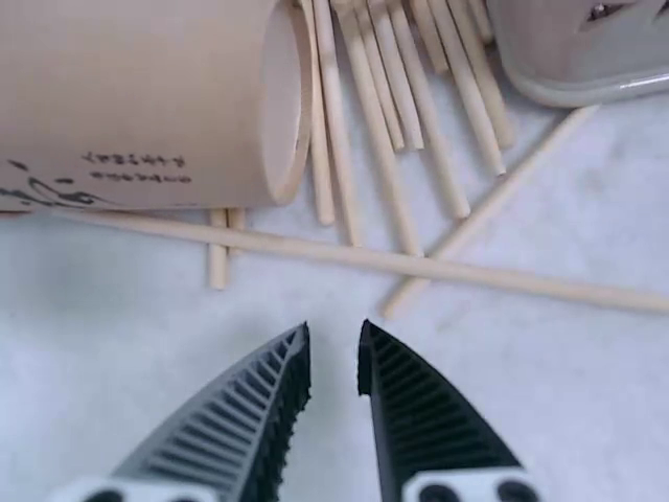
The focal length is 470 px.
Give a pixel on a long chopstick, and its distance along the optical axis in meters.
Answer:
[419, 268], 0.172 meters

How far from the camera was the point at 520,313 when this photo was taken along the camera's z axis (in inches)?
6.64

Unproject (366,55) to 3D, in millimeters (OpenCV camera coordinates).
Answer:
(16, -72, 180)

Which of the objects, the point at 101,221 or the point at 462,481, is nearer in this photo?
the point at 462,481

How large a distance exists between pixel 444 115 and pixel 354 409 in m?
0.113

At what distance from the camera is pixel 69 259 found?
0.622ft

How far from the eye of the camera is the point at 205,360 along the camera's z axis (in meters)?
0.179

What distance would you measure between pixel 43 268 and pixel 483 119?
0.586ft

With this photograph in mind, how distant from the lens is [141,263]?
185 mm

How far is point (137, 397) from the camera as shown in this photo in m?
0.180

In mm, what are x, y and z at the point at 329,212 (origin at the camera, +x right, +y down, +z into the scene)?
(2, -12, 178)

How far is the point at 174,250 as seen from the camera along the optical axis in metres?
0.184

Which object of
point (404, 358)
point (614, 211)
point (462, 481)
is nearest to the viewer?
point (462, 481)

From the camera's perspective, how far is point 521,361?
0.169 meters

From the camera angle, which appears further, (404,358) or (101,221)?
(101,221)

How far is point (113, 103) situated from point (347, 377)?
0.389 feet

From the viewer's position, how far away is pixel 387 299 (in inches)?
6.91

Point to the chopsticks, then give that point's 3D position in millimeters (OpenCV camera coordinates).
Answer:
[396, 115], at (28, -49, 180)

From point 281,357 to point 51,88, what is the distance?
8.4 centimetres
